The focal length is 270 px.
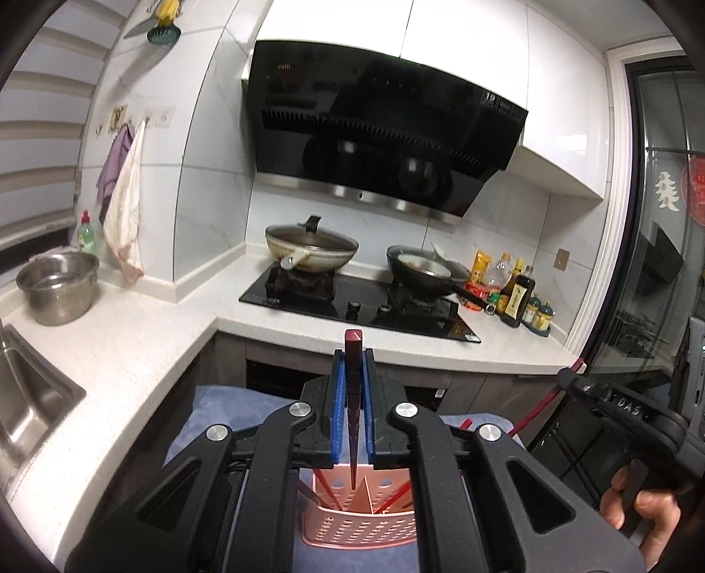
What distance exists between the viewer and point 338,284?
3.369 feet

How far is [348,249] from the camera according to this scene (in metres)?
0.858

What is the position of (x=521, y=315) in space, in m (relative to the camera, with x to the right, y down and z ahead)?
(0.708, 0.125, 0.980)

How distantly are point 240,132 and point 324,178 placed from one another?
1.220ft

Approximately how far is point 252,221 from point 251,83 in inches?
24.29

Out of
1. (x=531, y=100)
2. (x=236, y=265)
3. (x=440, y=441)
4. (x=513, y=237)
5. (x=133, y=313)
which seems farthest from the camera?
(x=513, y=237)

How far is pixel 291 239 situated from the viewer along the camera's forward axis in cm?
81.1

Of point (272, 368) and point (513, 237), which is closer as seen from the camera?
point (272, 368)

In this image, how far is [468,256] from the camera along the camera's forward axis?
1205 mm

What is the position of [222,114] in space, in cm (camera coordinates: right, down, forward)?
(-37.6, -49.4, 59.8)

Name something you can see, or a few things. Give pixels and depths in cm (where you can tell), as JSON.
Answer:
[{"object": "dark red chopstick", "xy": [354, 366]}, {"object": "pink perforated holder", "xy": [361, 525]}, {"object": "blue cloth", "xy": [212, 406], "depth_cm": 41.7}]

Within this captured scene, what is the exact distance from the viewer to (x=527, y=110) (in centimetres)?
60.2

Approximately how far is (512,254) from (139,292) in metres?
1.489

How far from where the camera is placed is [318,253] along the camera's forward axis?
2.566ft

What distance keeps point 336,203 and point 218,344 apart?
0.741 m

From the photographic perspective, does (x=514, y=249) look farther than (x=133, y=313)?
Yes

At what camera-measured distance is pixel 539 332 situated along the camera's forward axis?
0.975m

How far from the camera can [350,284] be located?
1059 mm
